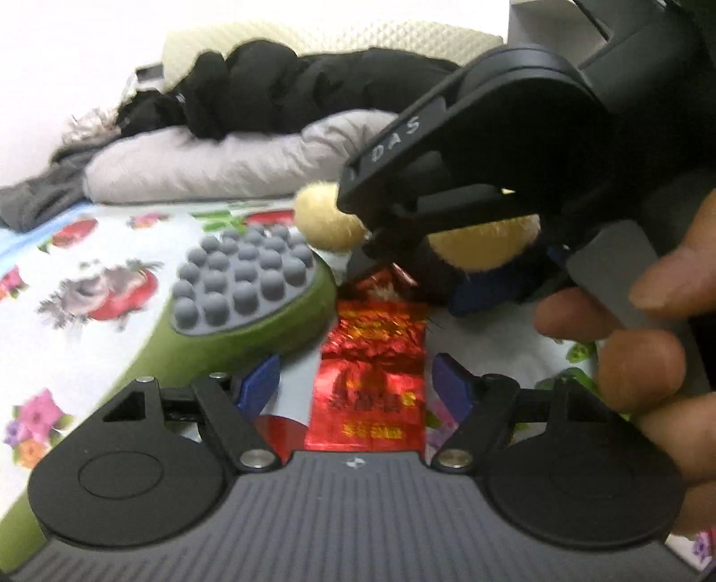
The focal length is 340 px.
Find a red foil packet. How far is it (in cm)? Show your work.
Pixel: (369, 388)
Edge pixels: (316, 374), (423, 378)
Apparent span = √((423 − 316)² + (378 − 374)²) = 107 px
Physical span ≈ 5.3 cm
Distance = focal length × physical span / apparent span = 340 × 5.3 / 107 = 16.8 cm
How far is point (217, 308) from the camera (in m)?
0.151
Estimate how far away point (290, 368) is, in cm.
17.4
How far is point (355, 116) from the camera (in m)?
0.379
